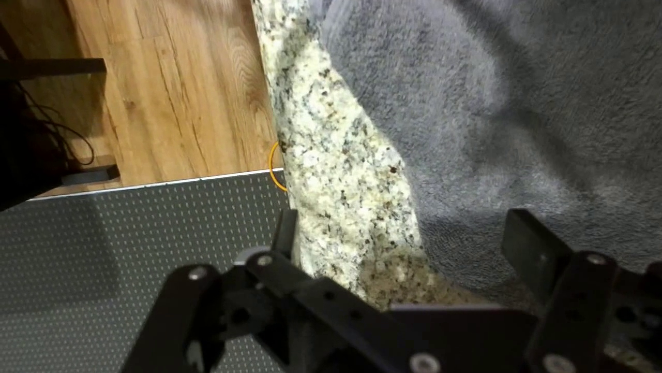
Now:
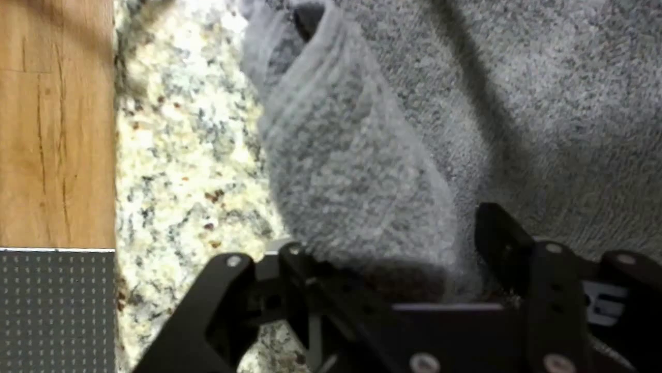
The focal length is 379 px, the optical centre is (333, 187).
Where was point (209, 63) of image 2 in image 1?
out of view
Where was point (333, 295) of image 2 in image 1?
on the gripper
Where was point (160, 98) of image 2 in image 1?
[283, 17]
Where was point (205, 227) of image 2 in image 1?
[322, 94]
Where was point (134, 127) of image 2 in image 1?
[272, 39]
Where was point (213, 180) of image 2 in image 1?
[322, 63]
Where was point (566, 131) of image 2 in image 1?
out of view
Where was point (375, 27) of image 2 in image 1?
out of view
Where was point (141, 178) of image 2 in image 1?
[281, 70]
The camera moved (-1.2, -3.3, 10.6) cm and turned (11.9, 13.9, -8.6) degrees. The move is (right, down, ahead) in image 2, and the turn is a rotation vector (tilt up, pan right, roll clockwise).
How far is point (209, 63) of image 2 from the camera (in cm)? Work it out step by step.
In image 1: out of view, so can't triangulate
Depth ≈ 15.7 cm
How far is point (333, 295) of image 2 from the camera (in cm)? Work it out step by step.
In image 1: it moves with the camera, so can't triangulate
Depth ≈ 9.2 cm
